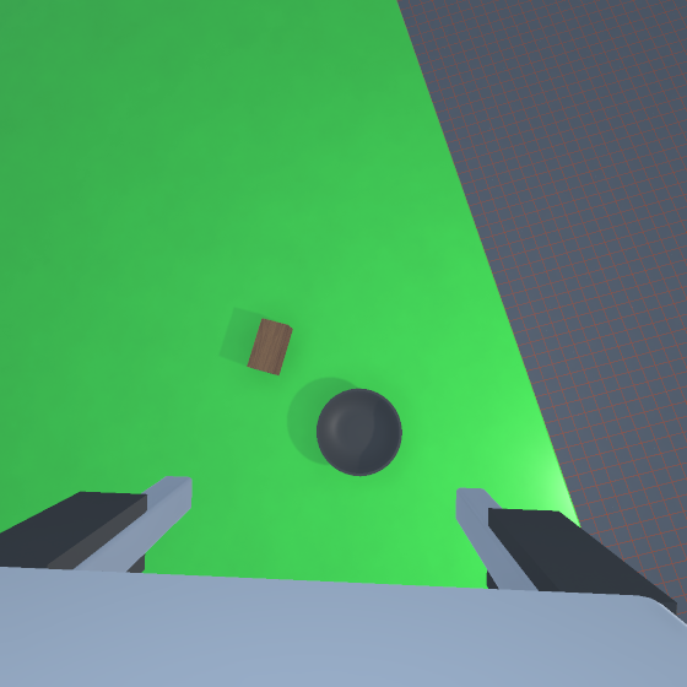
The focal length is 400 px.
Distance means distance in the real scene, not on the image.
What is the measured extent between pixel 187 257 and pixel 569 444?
1.290 meters

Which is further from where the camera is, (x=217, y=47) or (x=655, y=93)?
(x=655, y=93)

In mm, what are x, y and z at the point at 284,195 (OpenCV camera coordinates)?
(-80, -200, 533)

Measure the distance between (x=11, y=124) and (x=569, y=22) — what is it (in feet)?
6.242

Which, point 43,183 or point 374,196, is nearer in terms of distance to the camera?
point 374,196

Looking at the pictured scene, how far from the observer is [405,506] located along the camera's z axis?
0.457 m

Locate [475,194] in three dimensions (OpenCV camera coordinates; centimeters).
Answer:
(48.4, -54.8, 145.1)

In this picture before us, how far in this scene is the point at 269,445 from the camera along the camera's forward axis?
0.481 metres

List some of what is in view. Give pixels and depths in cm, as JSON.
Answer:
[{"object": "block", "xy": [270, 346], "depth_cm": 47.4}, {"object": "bowl", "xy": [358, 432], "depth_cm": 47.1}]

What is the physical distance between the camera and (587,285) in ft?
4.476

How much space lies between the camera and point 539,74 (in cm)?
150.8

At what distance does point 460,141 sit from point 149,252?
1347mm

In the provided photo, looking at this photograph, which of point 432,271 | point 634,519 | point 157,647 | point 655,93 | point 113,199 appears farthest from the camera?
point 655,93

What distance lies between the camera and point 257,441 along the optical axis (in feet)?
1.585

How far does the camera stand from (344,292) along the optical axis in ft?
1.655

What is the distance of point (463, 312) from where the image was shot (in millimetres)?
488

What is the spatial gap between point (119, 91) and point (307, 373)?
50.7 cm

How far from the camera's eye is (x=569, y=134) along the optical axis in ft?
4.786
